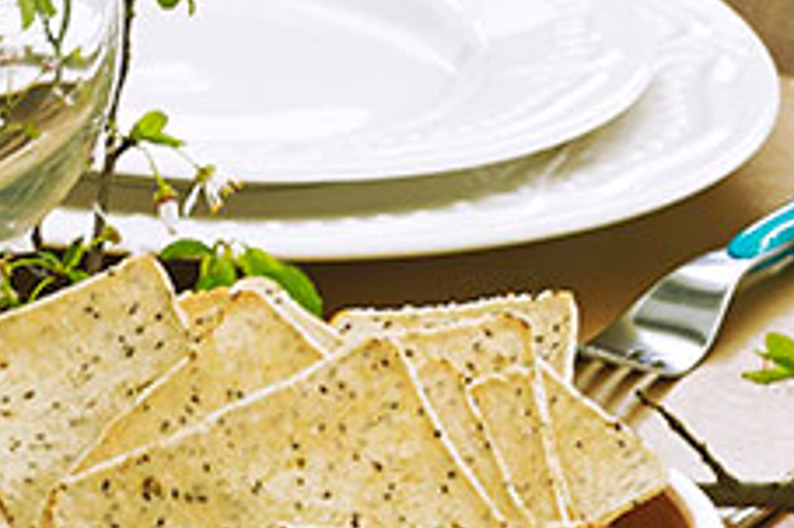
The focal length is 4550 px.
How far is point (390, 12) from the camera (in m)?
1.319
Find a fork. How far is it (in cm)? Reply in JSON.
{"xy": [743, 257], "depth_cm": 118.5}
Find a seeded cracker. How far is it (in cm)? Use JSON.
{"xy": [271, 484], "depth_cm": 92.3}
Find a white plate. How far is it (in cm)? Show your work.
Pixel: (550, 183)
Edge pixels: (138, 246), (774, 71)
Apparent size = √((774 - 138)² + (246 - 71)²) = 660 px
Physical size ≈ 17.3 cm
Depth = focal length · physical size / apparent size = 4550 · 17.3 / 660 = 119.3 cm
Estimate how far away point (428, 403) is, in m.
0.951
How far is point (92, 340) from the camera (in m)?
0.966
